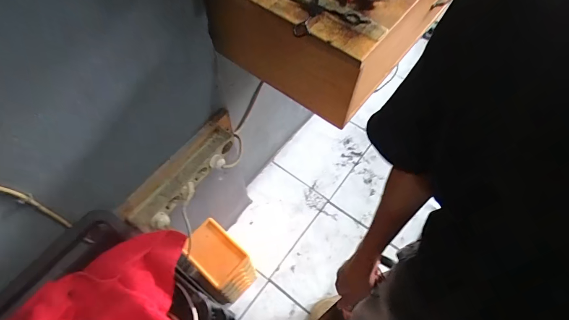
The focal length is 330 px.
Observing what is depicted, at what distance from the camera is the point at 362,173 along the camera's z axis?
1.405 metres

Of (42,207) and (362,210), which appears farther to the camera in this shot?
(362,210)

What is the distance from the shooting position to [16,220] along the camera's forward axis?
19.44 inches

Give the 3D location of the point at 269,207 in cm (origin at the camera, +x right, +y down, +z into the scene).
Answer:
(-6.0, 19.1, 133.7)

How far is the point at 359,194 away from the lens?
53.39 inches

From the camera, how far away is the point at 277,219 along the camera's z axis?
131.3 cm

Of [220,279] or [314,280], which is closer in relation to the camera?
[220,279]

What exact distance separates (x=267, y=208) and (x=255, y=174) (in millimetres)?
144

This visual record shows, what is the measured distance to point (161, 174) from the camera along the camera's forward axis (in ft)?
2.284

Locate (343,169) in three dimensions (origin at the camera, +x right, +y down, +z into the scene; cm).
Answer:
(24.9, 4.0, 141.6)

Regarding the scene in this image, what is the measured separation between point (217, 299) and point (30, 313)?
71.5 cm

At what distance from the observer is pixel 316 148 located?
4.764 ft

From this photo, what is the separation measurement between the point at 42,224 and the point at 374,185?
113.7cm

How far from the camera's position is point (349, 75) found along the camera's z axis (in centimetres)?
53.0

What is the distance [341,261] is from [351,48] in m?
0.908

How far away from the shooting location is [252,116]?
3.573 ft

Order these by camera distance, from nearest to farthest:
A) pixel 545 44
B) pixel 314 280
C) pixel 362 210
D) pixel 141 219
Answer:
pixel 545 44, pixel 141 219, pixel 314 280, pixel 362 210

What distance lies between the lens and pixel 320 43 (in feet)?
1.697

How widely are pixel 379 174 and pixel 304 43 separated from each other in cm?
99.9

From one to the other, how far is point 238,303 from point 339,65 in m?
0.935

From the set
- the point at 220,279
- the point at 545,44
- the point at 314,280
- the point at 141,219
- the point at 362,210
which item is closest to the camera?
the point at 545,44

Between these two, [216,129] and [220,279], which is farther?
[220,279]

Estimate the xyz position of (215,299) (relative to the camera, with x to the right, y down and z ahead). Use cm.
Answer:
(-23.6, 47.3, 113.2)
